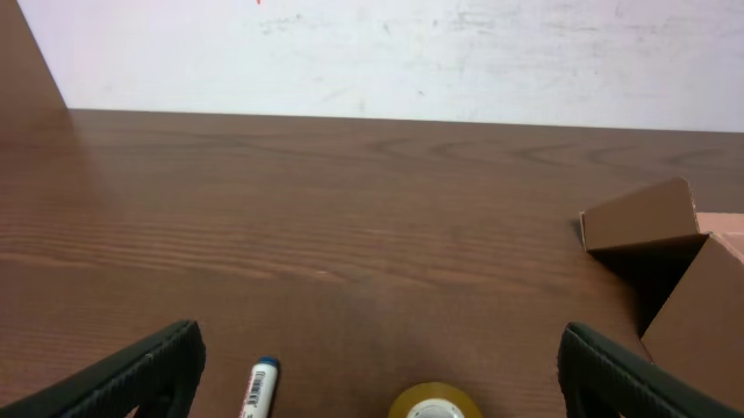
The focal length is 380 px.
Projected onto the approach axis, the distance from the fingertips to the blue cap at pixel x=258, y=387 comes to 8.3 cm.
For the TCP to aim directly at the blue cap at pixel x=258, y=387, the required in-plane correction is 6.9 cm left and 12.1 cm down.
